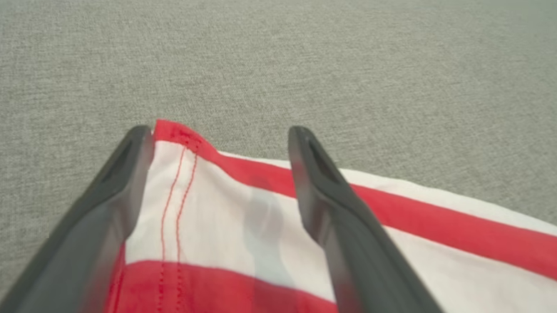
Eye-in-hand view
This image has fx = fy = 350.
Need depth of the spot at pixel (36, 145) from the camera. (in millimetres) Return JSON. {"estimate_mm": 120}
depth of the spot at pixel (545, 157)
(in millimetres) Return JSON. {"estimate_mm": 228}
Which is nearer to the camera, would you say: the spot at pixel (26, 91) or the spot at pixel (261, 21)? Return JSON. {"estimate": "spot at pixel (26, 91)"}
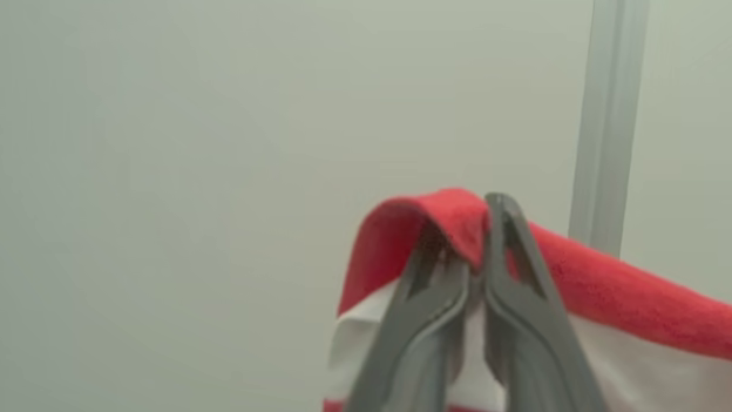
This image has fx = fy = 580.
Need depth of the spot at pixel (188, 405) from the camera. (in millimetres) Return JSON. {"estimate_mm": 487}
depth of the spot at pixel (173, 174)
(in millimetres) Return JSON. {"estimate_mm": 462}
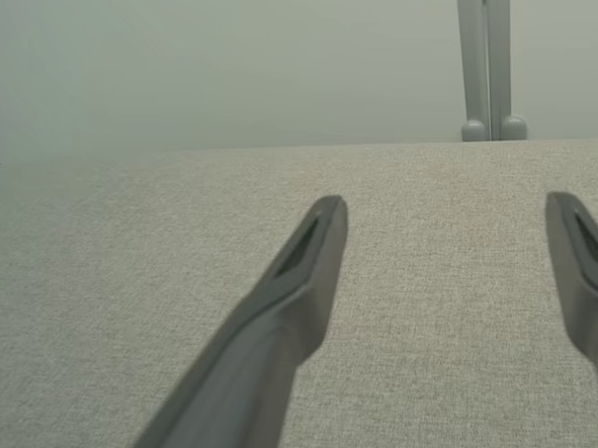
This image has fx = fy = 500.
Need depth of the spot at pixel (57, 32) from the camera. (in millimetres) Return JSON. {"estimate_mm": 913}
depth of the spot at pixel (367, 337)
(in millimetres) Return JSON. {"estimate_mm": 294}
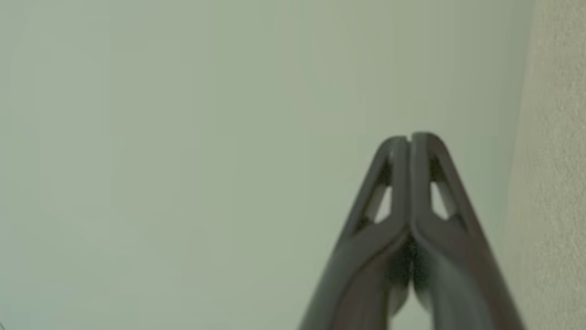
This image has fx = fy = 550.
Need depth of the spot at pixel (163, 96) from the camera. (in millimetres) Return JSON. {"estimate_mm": 824}
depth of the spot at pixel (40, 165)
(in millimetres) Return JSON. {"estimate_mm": 910}
